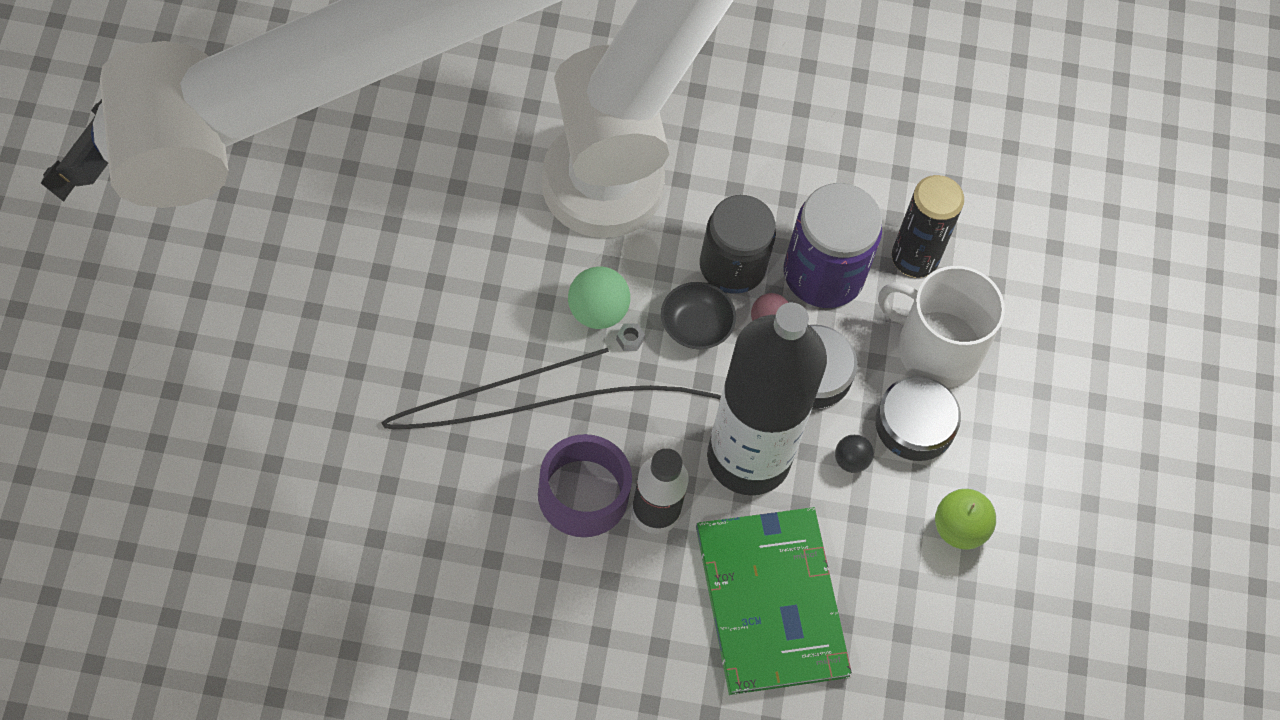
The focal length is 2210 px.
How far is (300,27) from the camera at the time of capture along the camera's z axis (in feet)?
6.284

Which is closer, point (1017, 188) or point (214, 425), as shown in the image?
point (214, 425)

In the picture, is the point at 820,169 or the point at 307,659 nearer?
the point at 307,659

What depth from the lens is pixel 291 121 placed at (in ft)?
7.902

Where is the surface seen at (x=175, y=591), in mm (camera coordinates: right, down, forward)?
(-455, 227, 2160)

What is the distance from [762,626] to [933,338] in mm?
343

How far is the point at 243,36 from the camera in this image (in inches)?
96.55

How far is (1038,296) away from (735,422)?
44.4 centimetres

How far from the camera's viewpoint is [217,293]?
2308mm

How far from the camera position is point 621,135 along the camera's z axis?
220.9 cm

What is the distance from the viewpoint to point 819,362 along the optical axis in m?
2.052

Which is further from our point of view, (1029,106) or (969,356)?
(1029,106)

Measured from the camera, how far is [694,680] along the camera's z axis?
2163mm

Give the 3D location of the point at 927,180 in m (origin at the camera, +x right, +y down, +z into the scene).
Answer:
(0.297, -0.186, 2.283)

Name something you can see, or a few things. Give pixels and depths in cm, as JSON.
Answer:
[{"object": "ball", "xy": [854, 453], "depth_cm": 224.4}, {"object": "bowl", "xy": [698, 315], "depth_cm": 233.8}]

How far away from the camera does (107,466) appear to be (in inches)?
87.11

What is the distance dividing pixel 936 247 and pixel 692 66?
1.203 feet

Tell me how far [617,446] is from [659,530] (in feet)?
0.311
